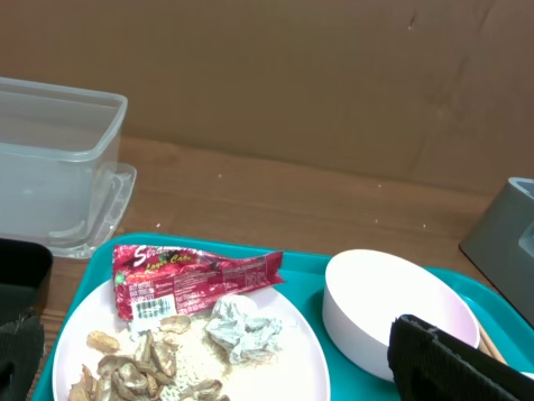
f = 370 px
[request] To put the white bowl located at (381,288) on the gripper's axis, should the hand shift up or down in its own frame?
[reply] down
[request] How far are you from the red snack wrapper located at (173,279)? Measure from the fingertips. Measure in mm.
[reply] 194mm
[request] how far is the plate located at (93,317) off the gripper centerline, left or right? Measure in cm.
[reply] left by 9.2cm
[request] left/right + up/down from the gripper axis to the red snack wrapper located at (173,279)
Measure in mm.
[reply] left by 34mm, then down by 108mm
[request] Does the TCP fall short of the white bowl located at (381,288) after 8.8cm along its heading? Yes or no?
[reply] yes
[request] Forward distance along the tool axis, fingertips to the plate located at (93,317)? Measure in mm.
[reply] 135mm
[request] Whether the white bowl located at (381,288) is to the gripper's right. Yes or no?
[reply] yes
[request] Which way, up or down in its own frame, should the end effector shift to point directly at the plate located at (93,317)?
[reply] down
